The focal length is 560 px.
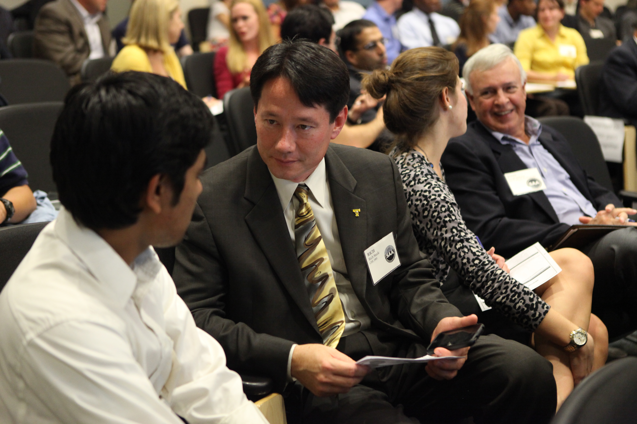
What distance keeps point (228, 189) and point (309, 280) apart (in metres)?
0.31

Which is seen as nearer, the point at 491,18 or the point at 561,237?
the point at 561,237

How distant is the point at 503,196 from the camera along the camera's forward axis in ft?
7.41

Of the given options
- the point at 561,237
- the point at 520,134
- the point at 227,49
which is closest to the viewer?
the point at 561,237

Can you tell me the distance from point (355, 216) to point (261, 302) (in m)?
0.34

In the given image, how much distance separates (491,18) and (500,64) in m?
3.66

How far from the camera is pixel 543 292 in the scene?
1893mm

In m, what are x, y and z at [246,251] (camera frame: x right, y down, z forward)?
(-0.18, 0.10, 1.40)

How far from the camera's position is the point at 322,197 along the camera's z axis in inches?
60.6

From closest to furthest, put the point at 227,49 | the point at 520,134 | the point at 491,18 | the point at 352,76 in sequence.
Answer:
the point at 520,134, the point at 352,76, the point at 227,49, the point at 491,18

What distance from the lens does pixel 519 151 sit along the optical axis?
8.01 ft

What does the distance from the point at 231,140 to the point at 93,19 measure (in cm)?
293

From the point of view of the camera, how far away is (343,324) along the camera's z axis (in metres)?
1.47

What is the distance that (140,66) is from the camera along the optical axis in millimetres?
3707

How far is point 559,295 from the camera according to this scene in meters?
1.84

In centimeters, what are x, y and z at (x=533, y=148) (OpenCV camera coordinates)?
(95, -28, 249)

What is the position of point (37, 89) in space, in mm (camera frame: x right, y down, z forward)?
(-1777, -774, 3570)

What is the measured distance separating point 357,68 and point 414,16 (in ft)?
9.86

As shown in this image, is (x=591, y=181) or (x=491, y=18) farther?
(x=491, y=18)

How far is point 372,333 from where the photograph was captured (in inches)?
60.2

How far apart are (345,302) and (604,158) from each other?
2.05 metres

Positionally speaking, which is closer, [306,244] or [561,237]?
[306,244]

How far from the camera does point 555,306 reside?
5.94 ft
